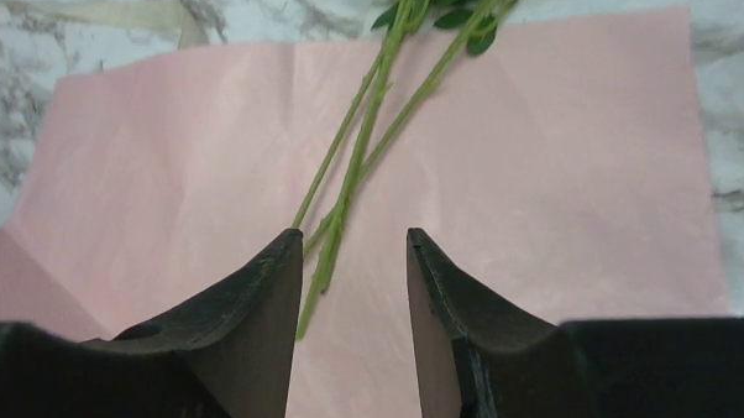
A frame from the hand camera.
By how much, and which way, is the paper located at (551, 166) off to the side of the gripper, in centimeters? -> Right 12.1 centimeters.
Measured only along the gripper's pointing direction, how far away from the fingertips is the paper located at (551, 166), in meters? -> 0.122 meters.
